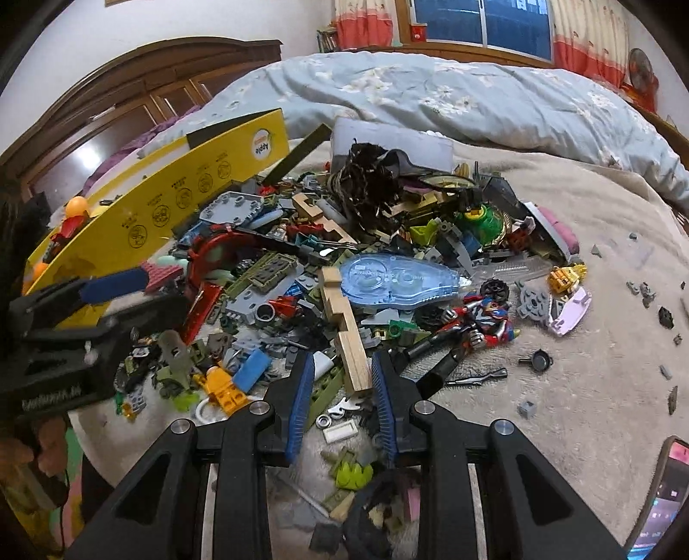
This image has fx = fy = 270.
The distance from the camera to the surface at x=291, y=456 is 2.6 inches.
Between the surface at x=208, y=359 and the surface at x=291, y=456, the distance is 4.3 inches.
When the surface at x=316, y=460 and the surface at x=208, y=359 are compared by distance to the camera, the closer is the surface at x=316, y=460.
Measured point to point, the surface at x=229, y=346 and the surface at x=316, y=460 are 3.4 inches apart.
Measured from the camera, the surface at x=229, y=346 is 6.0 inches away.
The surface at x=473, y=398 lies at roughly 4.6 inches from the camera.
